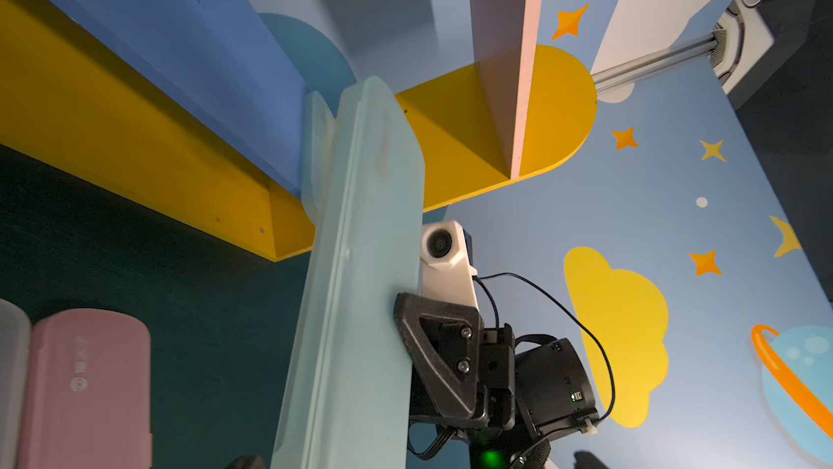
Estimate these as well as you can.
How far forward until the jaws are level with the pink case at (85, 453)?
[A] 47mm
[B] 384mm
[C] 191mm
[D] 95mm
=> [D] 95mm
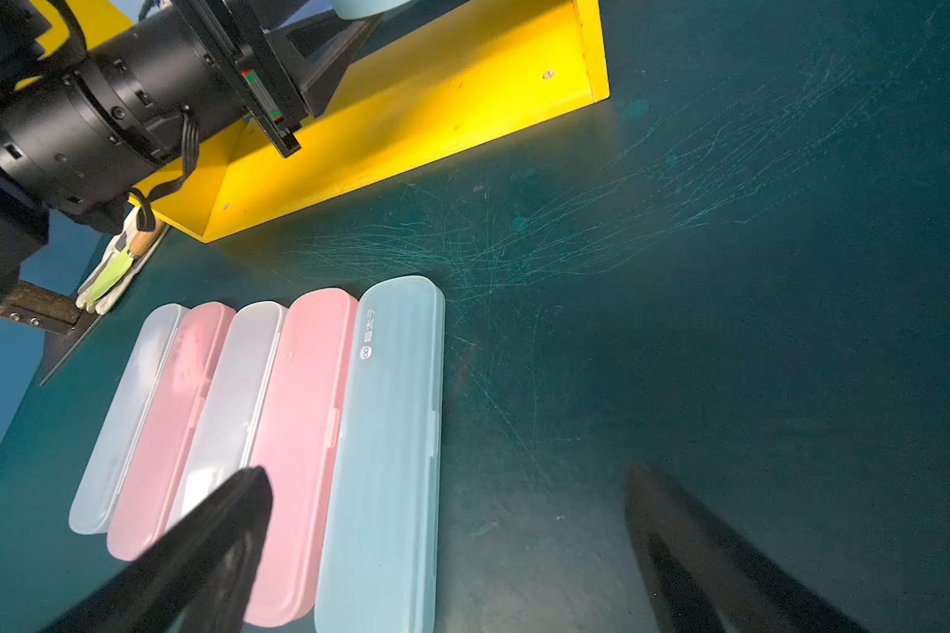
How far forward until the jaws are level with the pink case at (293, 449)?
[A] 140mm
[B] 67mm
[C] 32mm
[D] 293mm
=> [A] 140mm
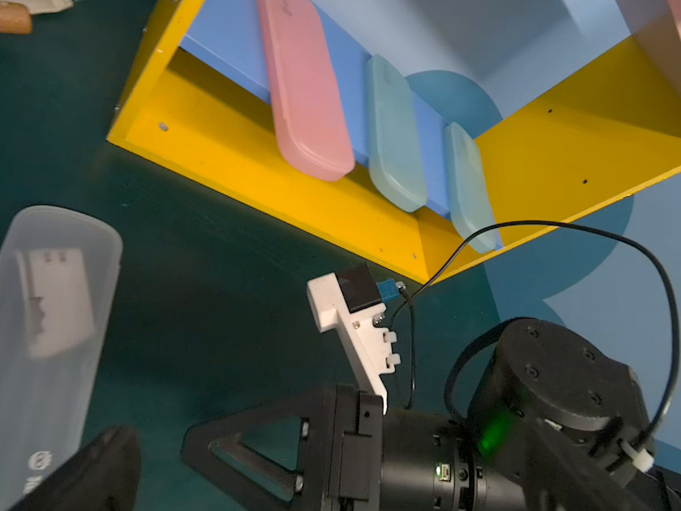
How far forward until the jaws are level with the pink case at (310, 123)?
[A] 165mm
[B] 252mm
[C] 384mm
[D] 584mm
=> [B] 252mm
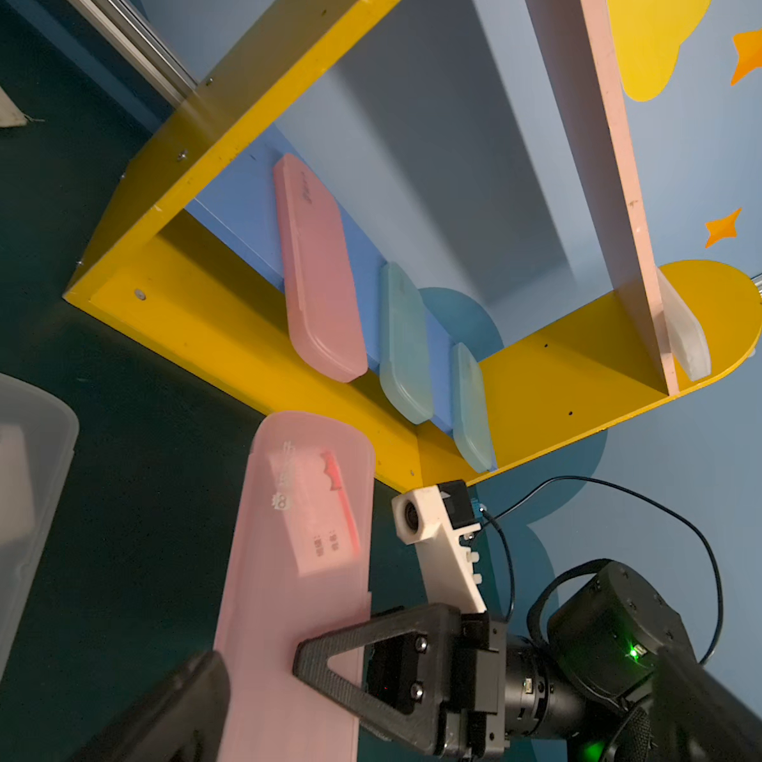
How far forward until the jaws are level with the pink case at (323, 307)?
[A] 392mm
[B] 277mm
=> [B] 277mm
